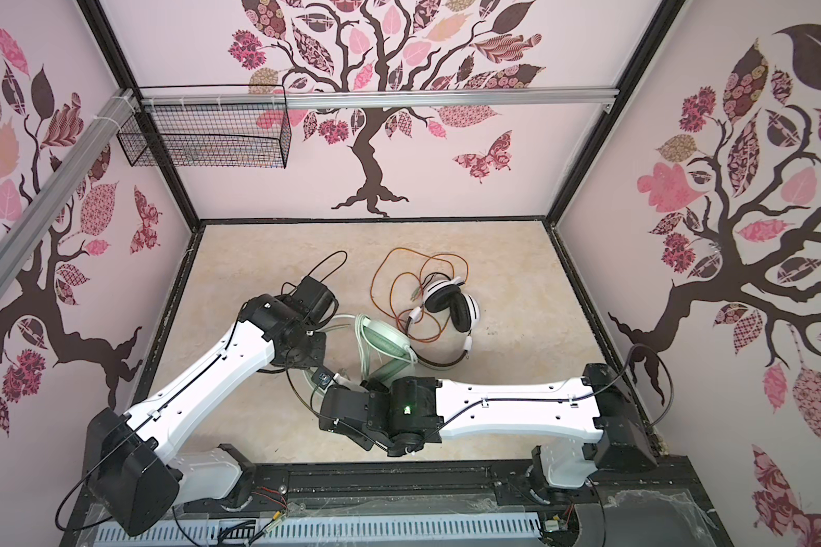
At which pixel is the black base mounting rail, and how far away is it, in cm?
(343, 486), 77.2 cm
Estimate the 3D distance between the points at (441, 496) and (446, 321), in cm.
39.9
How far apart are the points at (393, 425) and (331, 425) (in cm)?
8.9
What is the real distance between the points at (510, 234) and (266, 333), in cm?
94.5
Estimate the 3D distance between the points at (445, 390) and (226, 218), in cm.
100.8
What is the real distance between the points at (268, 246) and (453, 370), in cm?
64.6
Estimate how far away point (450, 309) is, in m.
1.001
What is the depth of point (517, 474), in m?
0.774
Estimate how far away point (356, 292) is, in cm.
106.8
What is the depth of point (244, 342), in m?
0.502
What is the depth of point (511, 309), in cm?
103.4
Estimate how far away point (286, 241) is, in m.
1.189
